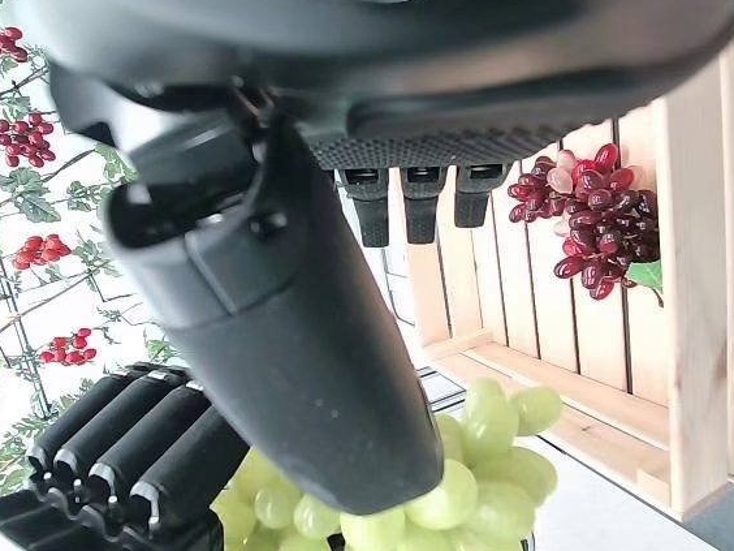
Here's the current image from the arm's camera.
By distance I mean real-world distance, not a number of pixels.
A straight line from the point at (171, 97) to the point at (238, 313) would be 31 mm long.
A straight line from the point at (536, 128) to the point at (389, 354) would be 49 mm long.
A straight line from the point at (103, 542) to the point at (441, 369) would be 475 mm long.
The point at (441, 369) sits 558 mm from the camera.
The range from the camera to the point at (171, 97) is 52 mm.
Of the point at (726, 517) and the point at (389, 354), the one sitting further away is the point at (726, 517).
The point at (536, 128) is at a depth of 66 mm.
